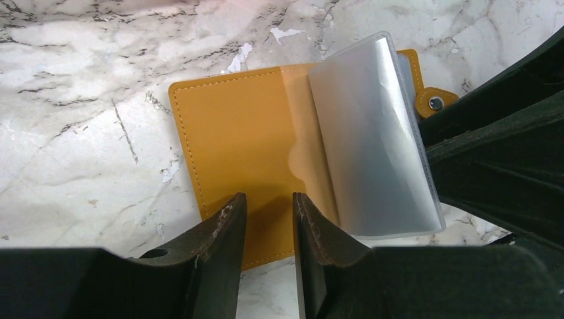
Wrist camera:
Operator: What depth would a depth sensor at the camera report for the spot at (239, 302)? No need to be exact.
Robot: ~16 centimeters
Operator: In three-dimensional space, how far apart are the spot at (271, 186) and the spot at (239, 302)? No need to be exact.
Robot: ~7 centimeters
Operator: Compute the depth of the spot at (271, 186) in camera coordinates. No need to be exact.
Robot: ~16 centimeters
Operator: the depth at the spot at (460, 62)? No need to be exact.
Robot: ~21 centimeters
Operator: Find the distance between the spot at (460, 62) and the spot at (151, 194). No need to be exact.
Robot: ~22 centimeters
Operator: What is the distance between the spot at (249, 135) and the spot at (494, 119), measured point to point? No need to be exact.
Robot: ~13 centimeters
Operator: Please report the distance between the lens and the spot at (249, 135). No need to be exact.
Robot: ~15 centimeters
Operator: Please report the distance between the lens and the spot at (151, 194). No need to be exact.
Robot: ~14 centimeters
